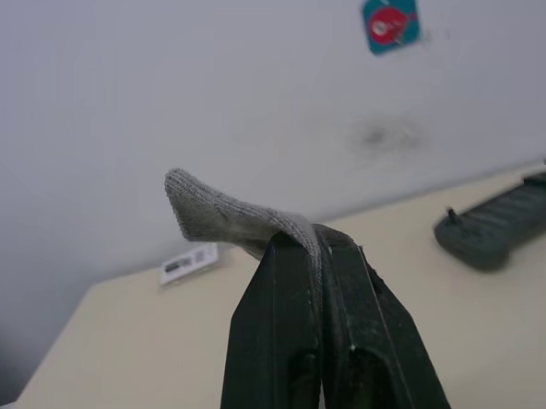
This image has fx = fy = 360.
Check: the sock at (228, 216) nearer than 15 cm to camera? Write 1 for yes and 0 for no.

1

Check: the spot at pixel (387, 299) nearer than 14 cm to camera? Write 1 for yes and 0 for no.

1

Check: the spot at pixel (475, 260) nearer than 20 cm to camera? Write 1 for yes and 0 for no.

0

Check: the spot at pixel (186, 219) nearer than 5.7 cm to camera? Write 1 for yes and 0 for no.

0

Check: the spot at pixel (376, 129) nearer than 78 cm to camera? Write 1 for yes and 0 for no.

1

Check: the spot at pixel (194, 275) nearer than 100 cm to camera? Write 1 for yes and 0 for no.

1

